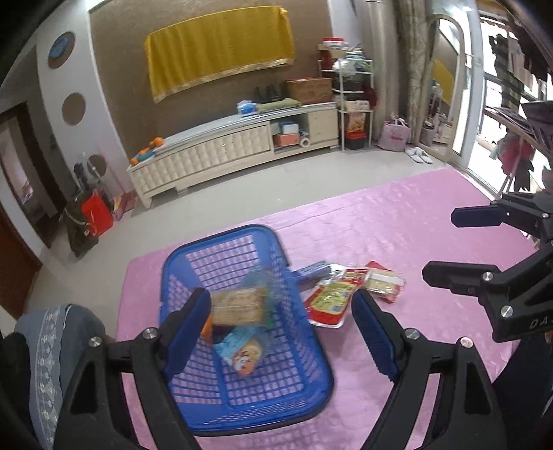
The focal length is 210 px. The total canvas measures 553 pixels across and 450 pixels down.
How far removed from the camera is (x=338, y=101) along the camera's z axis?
4.315 feet

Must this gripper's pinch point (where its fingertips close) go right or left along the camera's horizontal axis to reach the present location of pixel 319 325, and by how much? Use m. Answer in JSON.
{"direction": "right", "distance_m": 0.052}

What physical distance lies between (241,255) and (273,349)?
5.81 inches

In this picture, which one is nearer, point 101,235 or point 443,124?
point 101,235

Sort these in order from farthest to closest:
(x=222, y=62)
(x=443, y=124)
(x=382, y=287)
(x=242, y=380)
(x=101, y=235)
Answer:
(x=443, y=124)
(x=101, y=235)
(x=222, y=62)
(x=382, y=287)
(x=242, y=380)

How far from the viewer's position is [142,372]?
47 millimetres

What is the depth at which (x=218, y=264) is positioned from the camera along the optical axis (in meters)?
0.309

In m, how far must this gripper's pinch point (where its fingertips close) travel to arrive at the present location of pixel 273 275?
0.156

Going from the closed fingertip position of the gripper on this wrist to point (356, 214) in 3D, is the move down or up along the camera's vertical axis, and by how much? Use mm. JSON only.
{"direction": "up", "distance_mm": 74}

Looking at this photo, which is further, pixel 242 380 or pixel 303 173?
pixel 303 173

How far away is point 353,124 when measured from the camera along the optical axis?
141.9 centimetres

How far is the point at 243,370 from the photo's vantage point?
0.229 metres

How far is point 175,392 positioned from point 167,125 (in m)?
1.716

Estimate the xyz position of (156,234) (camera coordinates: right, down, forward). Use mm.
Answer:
(-767, 11, 1151)

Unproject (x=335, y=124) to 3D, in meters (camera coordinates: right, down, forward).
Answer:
(0.421, -0.823, 1.438)

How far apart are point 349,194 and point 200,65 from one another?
1397 mm

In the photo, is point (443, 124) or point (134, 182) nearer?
point (134, 182)

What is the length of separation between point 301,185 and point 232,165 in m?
0.522

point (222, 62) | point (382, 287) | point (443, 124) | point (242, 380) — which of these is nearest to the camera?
point (242, 380)

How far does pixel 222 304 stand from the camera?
0.282 meters

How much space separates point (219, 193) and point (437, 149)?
1931mm

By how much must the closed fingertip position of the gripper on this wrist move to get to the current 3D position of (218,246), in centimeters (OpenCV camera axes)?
(-8.6, -1.5, 16.1)

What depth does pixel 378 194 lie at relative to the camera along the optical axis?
1.604 feet

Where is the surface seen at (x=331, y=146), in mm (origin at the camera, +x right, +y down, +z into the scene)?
(412, -687, 1561)

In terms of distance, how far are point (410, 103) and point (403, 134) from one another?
32.1 cm

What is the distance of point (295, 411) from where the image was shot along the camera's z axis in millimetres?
128

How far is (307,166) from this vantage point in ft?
4.677
